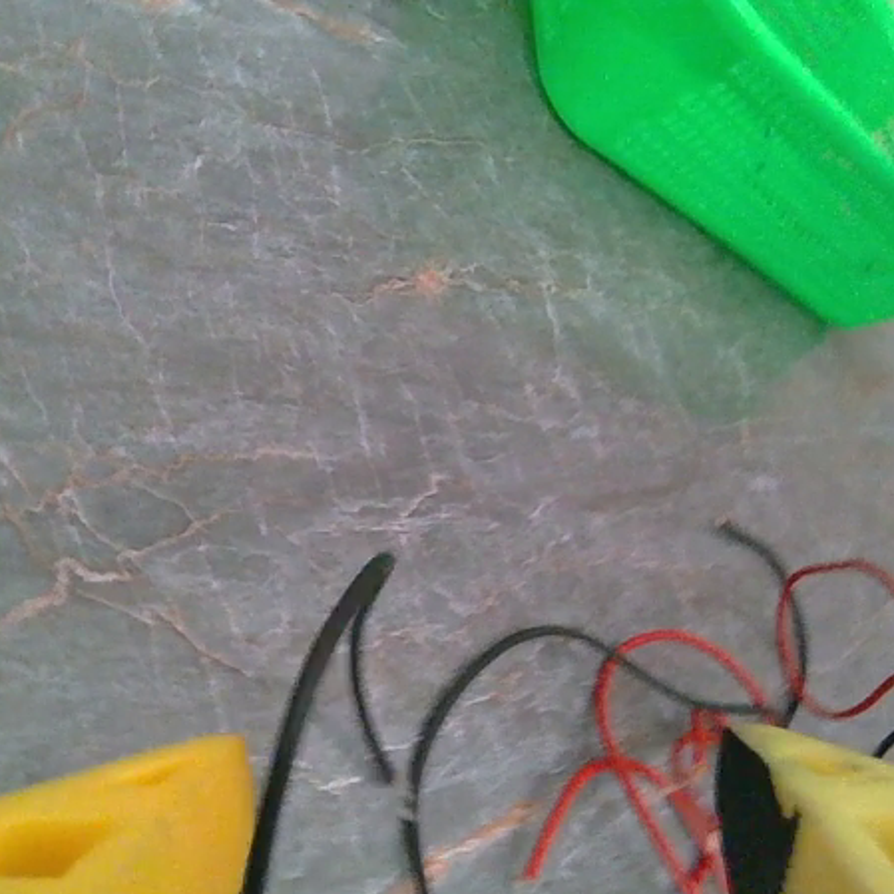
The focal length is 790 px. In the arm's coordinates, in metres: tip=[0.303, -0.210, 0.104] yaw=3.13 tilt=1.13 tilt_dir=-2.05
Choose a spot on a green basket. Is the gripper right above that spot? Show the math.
Green basket: at (787, 120)
Going straight down, the gripper lands at: (165, 818)
Gap right in the picture ≈ 0.175 m
Gap up in the picture ≈ 0.270 m
Picture right, in the arm's axes = (cos(yaw), sin(yaw)) = (cos(3.13), sin(3.13)) = (-1.000, 0.012)
Picture up, in the arm's axes = (-sin(yaw), cos(yaw)) = (-0.012, -1.000)
Move = gap right * picture right + gap up * picture up = 0.175 * (-1.000, 0.012) + 0.270 * (-0.012, -1.000) = (-0.178, -0.268) m
Goal = tip + move = (0.303, -0.210) + (-0.178, -0.268) = (0.125, -0.478) m
Distance to move = sqrt((-0.178)^2 + (-0.268)^2) = 0.322 m
Lined up (within 0.02 m)? 0.322 >= 0.02, so no
